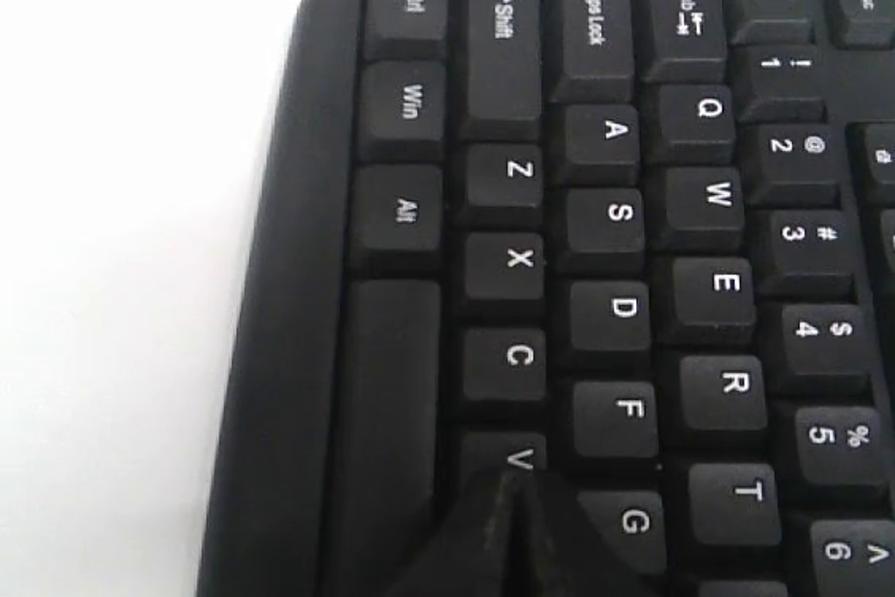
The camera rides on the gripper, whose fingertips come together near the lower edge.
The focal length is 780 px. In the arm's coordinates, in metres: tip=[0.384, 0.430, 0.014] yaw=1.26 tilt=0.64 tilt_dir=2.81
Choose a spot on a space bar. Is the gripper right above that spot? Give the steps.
Space bar: pixel (380, 446)
Spot straight below the gripper: (514, 569)
Error right in the picture ≈ -0.022 m
Error up in the picture ≈ 0.019 m
Picture right, in the arm's axes = (cos(yaw), sin(yaw)) = (cos(1.26), sin(1.26)) = (0.306, 0.952)
Picture up, in the arm's axes = (-sin(yaw), cos(yaw)) = (-0.952, 0.306)
Move = error right · picture right + error up · picture up = -0.022 · (0.306, 0.952) + 0.019 · (-0.952, 0.306) = (-0.025, -0.015) m
Target = tip + move = (0.384, 0.430) + (-0.025, -0.015) = (0.359, 0.415) m
Distance to move = √((-0.025)² + (-0.015)²) = 0.029 m
Lined up (within 0.02 m)? 0.029 ≥ 0.02, so no
